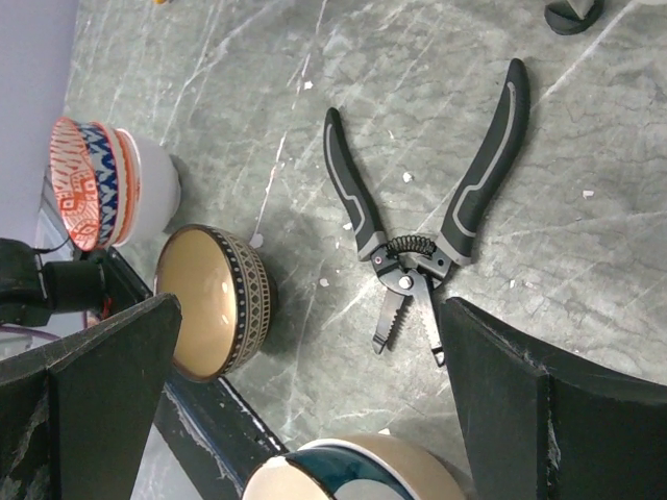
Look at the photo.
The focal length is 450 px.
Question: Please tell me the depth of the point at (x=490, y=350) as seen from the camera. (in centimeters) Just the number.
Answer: 10.5

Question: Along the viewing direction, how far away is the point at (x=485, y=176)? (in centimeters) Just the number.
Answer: 22.8

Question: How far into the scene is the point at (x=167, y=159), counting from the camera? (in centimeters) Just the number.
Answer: 42.4

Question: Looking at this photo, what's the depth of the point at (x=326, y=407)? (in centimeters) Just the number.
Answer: 31.8

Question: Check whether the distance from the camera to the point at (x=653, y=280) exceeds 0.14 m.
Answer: yes

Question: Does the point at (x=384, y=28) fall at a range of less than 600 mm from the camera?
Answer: yes

